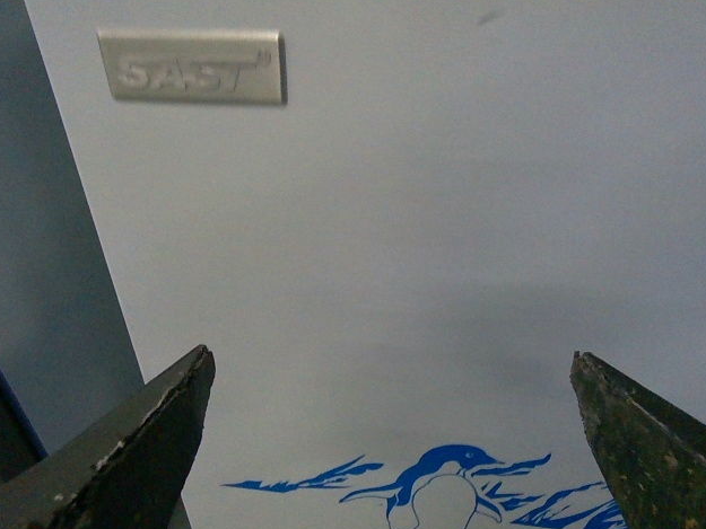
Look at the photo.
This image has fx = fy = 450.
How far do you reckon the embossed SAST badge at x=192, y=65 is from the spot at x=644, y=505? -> 0.206 m
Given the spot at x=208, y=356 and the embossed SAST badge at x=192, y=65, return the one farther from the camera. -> The embossed SAST badge at x=192, y=65
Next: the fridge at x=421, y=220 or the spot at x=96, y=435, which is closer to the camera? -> The spot at x=96, y=435
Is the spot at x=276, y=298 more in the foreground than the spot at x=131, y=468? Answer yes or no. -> No
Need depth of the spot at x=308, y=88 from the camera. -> 0.188 m
